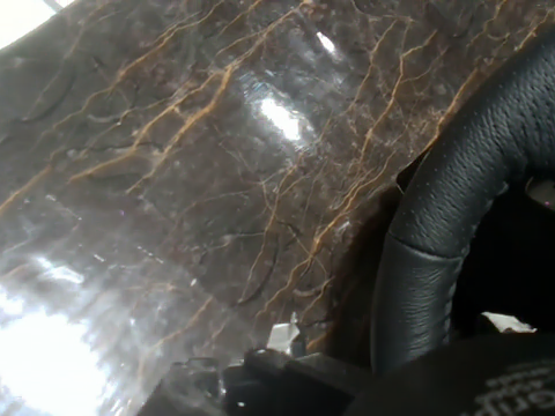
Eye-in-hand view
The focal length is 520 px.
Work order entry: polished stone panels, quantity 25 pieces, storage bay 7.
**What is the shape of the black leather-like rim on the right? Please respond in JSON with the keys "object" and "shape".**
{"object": "black leather-like rim", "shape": "curved arc"}

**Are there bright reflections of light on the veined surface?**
Yes, there are.

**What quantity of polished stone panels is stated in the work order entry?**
The stated quantity is 25 pieces.

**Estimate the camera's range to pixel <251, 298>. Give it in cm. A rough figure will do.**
28 centimeters

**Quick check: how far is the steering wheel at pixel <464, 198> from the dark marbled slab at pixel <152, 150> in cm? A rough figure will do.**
18 centimeters

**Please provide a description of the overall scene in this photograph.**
The photograph shows a glossy, dark brown surface with branching orange and pale veins, resembling polished marble, with bright light reflected in it. A black, stitched, leather-like rim curves along the right side. Dark equipment, out of focus in places, occupies the bottom edge.

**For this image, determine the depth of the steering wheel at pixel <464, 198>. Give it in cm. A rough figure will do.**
18 centimeters

